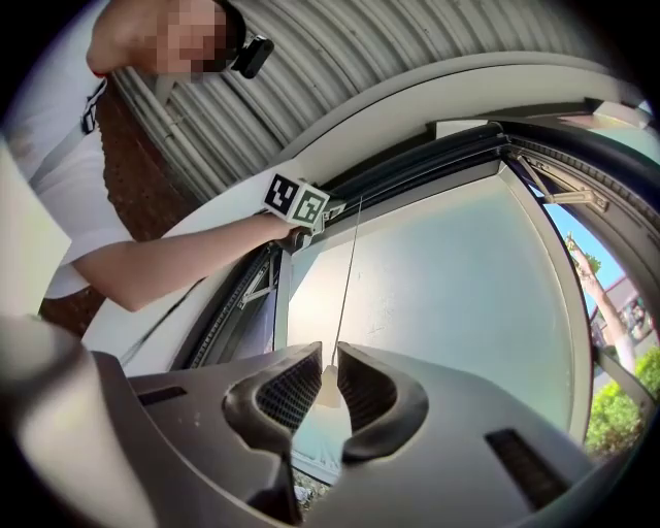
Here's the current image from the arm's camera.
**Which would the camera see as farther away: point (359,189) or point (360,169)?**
point (360,169)

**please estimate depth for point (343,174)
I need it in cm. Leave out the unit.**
110.9

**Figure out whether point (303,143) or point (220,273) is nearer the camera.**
point (220,273)

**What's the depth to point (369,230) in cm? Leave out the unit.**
47.1

